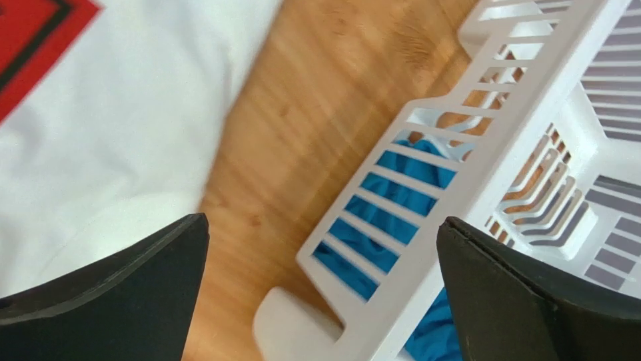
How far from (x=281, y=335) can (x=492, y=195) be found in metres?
0.163

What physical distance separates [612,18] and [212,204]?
267 mm

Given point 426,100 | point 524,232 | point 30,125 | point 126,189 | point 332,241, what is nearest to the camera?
point 30,125

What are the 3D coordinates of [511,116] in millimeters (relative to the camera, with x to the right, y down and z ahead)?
(110, -37, 245)

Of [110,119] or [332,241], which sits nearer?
[110,119]

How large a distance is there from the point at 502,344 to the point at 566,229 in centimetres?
40.5

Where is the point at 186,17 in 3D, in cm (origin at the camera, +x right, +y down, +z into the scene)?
(-8.2, -10.0, 26.1)

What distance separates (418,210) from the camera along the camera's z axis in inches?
11.07

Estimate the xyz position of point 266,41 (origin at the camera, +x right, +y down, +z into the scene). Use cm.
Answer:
(-3.7, -9.6, 29.5)

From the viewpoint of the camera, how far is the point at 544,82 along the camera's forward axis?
234 millimetres

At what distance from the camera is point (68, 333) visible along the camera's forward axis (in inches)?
2.79

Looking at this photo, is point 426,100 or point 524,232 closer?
point 426,100

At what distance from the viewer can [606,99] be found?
1.400 feet

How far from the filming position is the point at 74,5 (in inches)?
9.26

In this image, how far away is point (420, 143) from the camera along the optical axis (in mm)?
313

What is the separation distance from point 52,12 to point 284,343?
0.237 m

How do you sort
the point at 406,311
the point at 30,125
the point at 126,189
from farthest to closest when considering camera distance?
the point at 126,189, the point at 30,125, the point at 406,311

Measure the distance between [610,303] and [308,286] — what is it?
29.9 cm

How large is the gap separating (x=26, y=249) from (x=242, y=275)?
140mm

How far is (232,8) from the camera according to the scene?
0.906ft

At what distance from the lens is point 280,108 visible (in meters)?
0.312

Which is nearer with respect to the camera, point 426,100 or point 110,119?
point 110,119

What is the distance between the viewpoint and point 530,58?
28.3 cm
